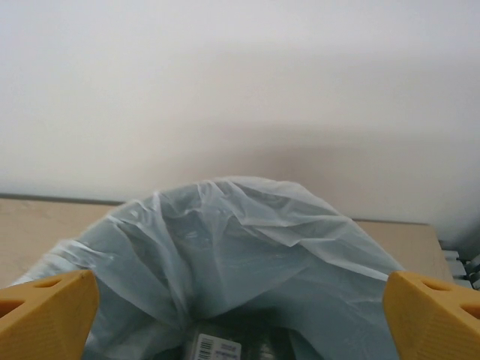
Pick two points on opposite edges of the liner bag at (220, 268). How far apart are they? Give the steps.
Actual size ≈ 22.1 cm
Edge pixels: (31, 268), (400, 268)
Apparent size = 400 − 31 = 369 px
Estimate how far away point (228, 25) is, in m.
0.299
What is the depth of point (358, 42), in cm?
29.4
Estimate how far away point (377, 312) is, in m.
0.172
